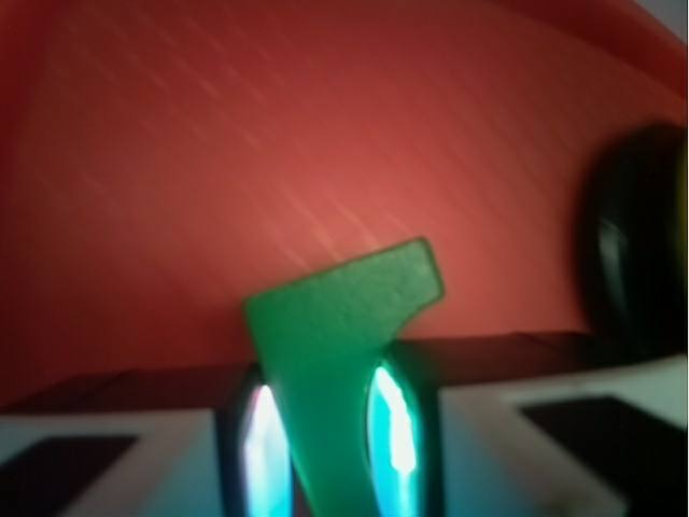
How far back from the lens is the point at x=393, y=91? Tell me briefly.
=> In camera coordinates, the point at x=393, y=91 has a depth of 10 cm.
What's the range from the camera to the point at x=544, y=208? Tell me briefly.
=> The point at x=544, y=208 is at a depth of 10 cm.
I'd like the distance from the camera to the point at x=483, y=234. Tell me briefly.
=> From the lens, the point at x=483, y=234 is about 10 cm away.
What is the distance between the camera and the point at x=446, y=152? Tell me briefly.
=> The estimated depth of the point at x=446, y=152 from the camera is 10 cm.
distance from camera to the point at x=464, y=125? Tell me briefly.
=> The distance between the lens and the point at x=464, y=125 is 10 cm.
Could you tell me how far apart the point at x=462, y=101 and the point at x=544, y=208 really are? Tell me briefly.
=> The point at x=462, y=101 and the point at x=544, y=208 are 4 cm apart.
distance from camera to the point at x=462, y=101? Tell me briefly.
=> From where the picture was taken, the point at x=462, y=101 is about 10 cm away.
